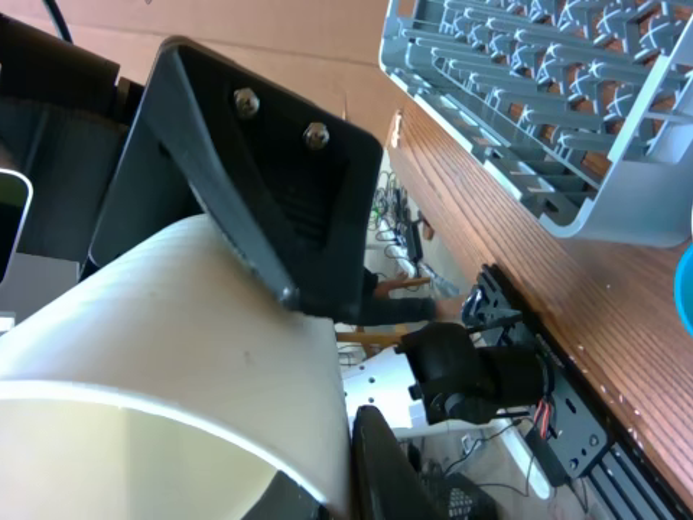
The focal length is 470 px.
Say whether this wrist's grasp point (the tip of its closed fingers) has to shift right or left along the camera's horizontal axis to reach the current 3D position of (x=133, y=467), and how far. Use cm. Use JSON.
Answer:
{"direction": "left", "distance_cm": 4.9}

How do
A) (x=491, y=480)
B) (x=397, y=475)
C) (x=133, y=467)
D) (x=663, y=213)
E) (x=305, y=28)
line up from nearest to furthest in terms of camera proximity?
(x=397, y=475) → (x=133, y=467) → (x=663, y=213) → (x=305, y=28) → (x=491, y=480)

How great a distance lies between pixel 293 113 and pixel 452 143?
0.62 metres

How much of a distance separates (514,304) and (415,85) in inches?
12.00

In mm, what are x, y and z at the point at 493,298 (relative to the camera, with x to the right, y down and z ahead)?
(175, 46, 561)

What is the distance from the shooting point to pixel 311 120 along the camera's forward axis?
0.13 m

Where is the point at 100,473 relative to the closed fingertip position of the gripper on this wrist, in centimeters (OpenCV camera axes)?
(-5.4, 1.2, 0.7)

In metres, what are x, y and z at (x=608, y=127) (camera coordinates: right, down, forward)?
(0.239, -0.120, 0.423)

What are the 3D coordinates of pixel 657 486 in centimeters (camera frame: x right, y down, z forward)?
(24.9, 18.1, 37.2)

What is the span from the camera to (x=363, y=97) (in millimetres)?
911

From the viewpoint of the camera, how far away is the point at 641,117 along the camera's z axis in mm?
285

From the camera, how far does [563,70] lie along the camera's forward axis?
46.1 cm

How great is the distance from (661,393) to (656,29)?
0.28 metres

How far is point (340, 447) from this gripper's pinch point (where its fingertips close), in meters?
0.02

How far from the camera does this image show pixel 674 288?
349 mm

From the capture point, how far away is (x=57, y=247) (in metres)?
0.15

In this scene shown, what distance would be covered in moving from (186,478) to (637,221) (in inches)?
13.56

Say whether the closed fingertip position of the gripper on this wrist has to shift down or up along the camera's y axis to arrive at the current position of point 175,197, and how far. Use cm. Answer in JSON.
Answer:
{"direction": "up", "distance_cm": 5.3}

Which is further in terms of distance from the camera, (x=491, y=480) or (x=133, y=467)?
(x=491, y=480)

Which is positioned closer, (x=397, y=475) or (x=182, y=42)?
(x=397, y=475)

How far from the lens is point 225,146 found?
9.7cm

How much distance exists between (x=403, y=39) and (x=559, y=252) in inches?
15.84

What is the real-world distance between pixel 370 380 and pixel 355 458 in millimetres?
360

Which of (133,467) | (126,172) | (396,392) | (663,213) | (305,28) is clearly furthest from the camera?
(305,28)

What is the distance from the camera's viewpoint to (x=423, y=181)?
2.579ft

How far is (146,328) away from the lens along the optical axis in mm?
68
